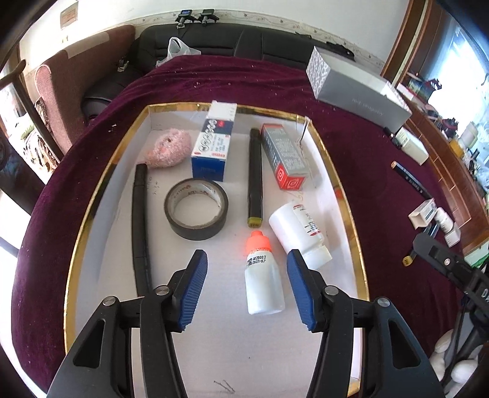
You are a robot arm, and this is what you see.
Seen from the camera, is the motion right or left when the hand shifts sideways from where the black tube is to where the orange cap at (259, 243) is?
Right
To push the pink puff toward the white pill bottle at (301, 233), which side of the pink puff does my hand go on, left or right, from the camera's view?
Left
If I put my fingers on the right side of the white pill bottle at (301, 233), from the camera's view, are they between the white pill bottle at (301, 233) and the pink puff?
No
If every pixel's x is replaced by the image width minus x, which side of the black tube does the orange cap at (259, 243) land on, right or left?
Left
